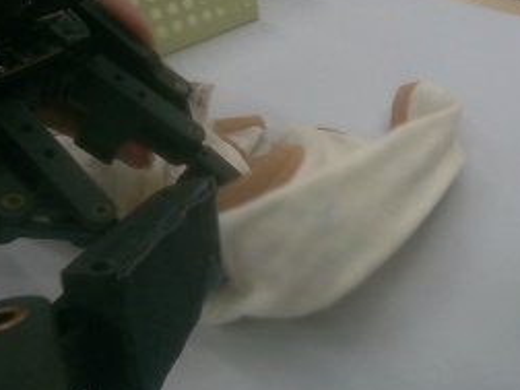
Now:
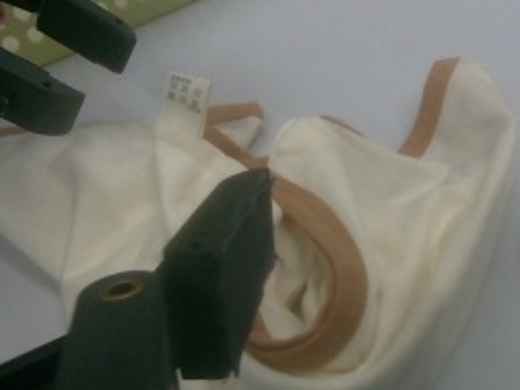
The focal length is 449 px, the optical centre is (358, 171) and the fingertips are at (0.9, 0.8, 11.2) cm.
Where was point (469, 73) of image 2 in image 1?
[425, 90]
